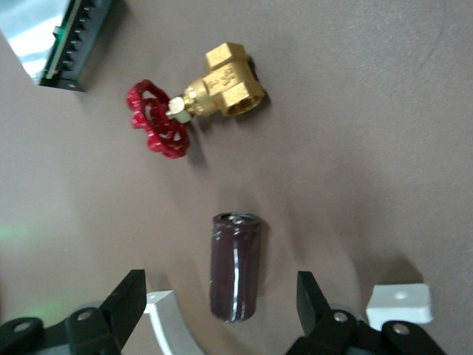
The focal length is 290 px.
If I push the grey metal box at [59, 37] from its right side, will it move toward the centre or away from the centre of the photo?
Away from the centre.
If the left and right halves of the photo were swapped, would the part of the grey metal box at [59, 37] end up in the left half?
No.
